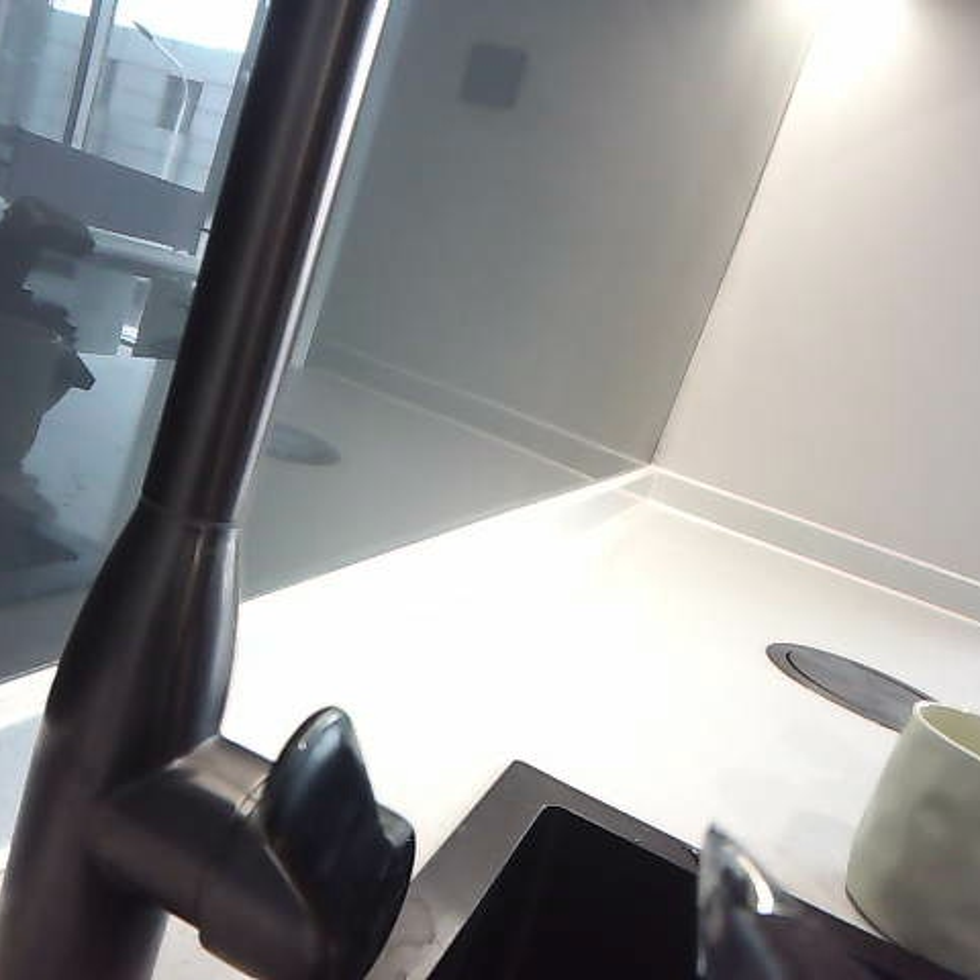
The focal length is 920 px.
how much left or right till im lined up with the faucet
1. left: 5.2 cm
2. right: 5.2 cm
1.
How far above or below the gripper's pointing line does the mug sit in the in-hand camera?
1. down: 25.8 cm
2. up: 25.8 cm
1.
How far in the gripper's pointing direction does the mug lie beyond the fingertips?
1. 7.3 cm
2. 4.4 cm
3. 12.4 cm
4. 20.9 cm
4.
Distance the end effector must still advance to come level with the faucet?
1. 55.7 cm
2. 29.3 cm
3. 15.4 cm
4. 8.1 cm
4.
